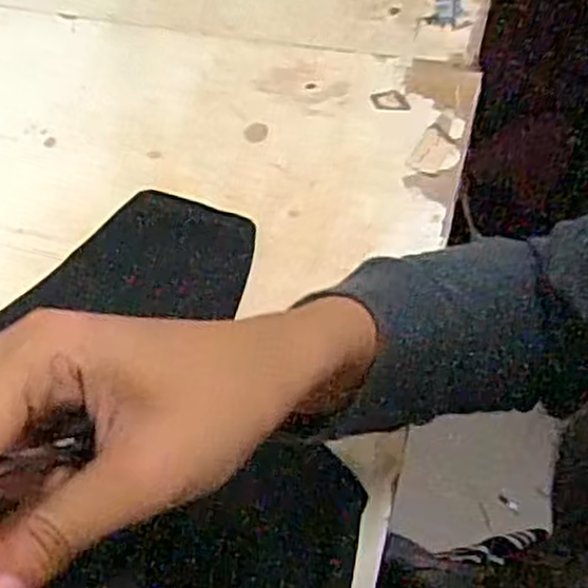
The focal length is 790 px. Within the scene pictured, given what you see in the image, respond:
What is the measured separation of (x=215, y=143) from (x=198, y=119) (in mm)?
35

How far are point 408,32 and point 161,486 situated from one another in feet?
1.804

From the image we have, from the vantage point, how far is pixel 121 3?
0.709 m

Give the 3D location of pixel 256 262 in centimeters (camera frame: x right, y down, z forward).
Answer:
(-2.5, -2.1, 52.9)

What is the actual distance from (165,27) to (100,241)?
25.2 cm

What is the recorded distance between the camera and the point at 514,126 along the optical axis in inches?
29.29

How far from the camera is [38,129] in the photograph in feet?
1.983

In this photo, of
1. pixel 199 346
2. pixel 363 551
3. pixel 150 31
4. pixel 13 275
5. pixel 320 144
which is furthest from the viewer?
pixel 150 31

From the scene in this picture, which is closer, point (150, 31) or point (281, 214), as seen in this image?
point (281, 214)

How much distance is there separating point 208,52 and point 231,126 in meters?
0.097

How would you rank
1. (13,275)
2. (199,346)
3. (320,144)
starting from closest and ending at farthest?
(199,346), (13,275), (320,144)

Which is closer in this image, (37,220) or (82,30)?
(37,220)

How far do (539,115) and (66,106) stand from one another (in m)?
0.417

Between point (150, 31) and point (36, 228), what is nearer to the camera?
point (36, 228)

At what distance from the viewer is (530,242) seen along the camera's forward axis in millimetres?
433

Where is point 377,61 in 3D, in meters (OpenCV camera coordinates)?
(0.066, -0.187, 0.653)

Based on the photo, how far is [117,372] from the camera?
0.727 feet

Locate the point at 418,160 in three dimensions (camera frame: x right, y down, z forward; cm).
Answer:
(8.8, -9.6, 58.6)

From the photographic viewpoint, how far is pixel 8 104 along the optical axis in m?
0.617

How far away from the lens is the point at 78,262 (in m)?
0.521

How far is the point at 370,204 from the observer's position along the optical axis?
56.5 cm

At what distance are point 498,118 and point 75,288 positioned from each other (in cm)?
42.5

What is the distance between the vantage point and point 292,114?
61.4cm
